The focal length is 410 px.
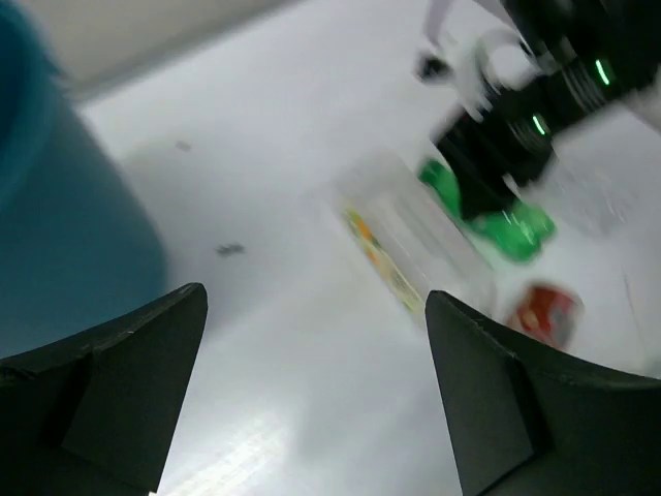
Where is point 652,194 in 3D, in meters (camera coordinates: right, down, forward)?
(0.412, -0.073, 0.514)

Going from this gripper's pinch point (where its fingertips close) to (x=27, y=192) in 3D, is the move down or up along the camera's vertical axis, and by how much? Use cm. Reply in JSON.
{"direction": "up", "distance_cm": 4.6}

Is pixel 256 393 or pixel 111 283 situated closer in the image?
pixel 111 283

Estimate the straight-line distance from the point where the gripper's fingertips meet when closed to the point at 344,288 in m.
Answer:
0.307

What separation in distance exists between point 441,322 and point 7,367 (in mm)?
108

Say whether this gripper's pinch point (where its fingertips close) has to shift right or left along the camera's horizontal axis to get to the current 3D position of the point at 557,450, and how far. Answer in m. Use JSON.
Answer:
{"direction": "right", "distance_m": 0.041}

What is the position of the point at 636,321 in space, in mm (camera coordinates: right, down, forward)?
(337, 77, 442)

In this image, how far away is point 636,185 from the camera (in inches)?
20.45

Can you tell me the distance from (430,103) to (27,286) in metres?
0.521

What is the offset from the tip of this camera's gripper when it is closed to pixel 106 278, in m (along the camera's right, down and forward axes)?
(-0.161, 0.003, 0.152)

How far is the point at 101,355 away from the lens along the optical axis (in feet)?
0.280

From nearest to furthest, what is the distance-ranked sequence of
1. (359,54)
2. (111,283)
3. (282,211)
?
(111,283)
(282,211)
(359,54)

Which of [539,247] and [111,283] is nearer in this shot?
[111,283]

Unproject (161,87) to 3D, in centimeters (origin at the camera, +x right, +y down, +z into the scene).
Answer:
(-24.5, -23.9, 58.5)

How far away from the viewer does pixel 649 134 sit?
21.92 inches

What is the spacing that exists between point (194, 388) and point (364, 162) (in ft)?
1.096

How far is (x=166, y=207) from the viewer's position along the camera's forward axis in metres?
0.497

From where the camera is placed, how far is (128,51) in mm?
590

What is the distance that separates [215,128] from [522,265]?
1.409 feet

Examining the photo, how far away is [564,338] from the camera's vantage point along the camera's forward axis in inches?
15.40

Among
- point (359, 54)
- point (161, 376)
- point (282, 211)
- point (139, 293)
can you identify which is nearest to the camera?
point (161, 376)

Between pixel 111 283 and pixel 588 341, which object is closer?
pixel 111 283

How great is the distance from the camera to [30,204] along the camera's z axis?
0.203 meters

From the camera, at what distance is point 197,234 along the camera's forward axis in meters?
0.482

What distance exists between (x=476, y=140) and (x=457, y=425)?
0.297m

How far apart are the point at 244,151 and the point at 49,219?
0.337m

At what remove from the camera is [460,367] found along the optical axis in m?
0.108
